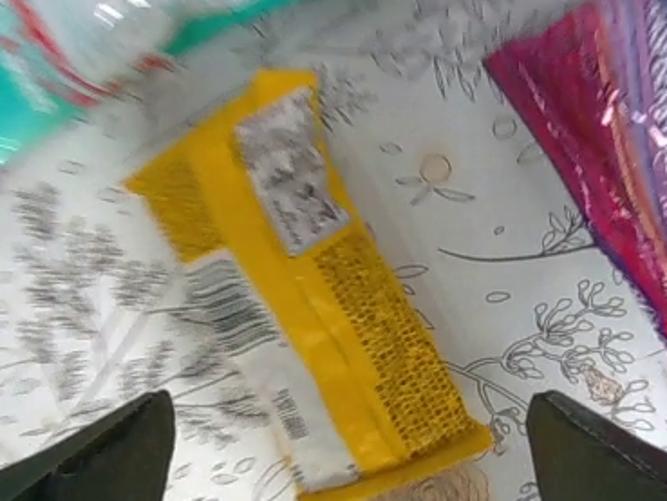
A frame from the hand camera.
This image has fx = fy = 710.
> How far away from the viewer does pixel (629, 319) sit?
Somewhere near 205 millimetres.
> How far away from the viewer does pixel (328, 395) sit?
Somewhere near 202 millimetres.
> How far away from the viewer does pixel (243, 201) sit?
Somewhere near 188 millimetres.
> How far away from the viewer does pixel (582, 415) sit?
Somewhere near 122 millimetres.
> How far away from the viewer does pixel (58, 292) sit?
Somewhere near 228 millimetres.
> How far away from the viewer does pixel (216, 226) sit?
Somewhere near 191 millimetres.
